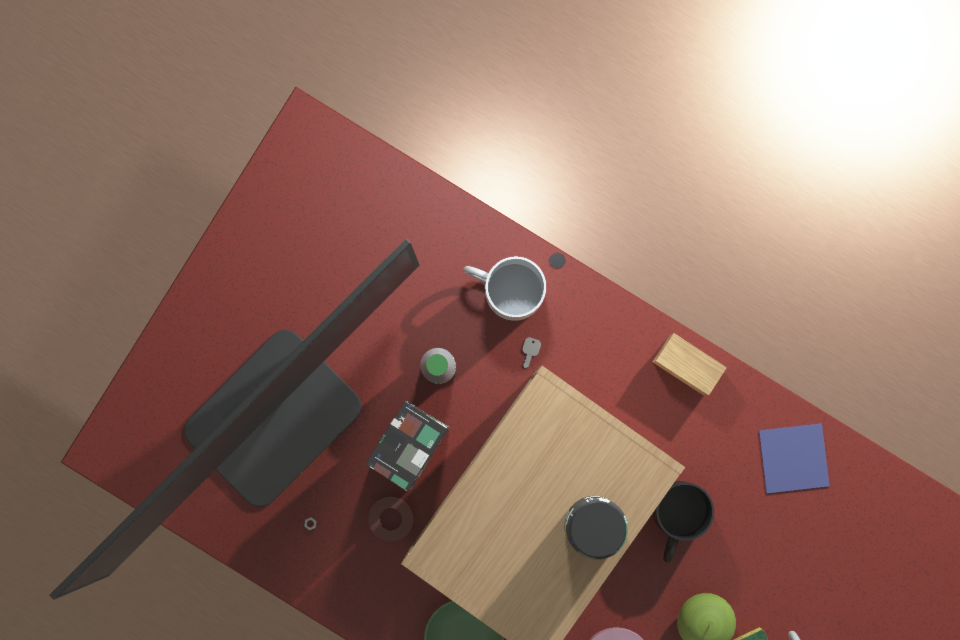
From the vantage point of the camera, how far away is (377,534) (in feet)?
9.90

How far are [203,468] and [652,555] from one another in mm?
697

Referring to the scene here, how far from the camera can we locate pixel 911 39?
3697 millimetres

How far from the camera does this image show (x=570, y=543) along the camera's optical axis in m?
2.64

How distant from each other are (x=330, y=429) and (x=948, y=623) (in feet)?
3.05

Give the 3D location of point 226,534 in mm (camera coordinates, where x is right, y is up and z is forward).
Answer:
(-365, -308, 3036)

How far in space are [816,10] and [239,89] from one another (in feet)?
3.35

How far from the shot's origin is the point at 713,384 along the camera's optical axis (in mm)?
2981

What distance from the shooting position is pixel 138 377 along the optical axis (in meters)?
3.05

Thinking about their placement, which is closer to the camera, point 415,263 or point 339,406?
point 415,263

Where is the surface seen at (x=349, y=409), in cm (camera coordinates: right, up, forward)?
(-18.8, -12.9, 303.4)

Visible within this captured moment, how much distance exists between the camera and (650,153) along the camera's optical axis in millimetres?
3688

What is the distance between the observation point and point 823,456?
119.58 inches

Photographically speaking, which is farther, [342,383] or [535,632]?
[342,383]

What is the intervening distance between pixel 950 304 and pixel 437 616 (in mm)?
1190

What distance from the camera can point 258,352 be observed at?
303.8 centimetres

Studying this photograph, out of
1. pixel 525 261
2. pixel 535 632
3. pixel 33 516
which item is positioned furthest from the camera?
pixel 33 516
